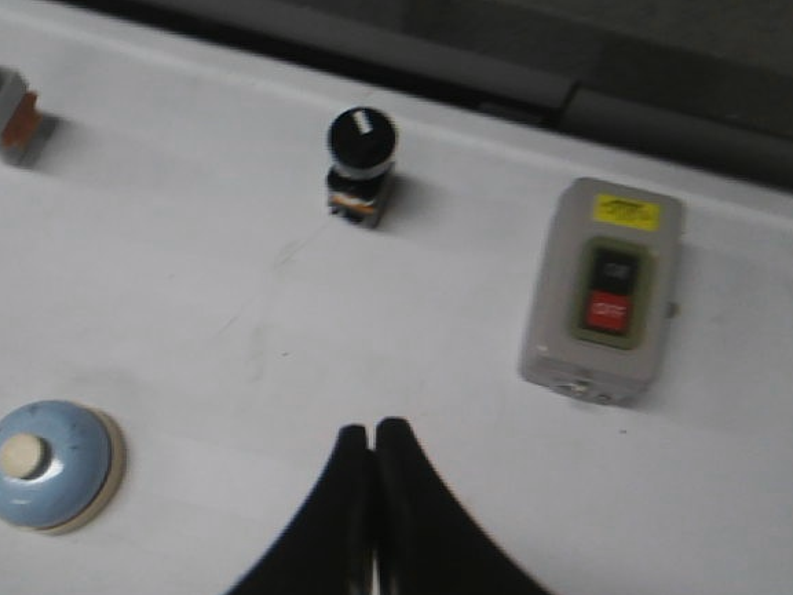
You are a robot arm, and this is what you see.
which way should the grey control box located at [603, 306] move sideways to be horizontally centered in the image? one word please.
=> left
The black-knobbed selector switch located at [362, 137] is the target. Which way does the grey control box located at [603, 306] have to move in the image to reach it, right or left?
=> left
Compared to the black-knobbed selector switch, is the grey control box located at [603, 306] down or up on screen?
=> down
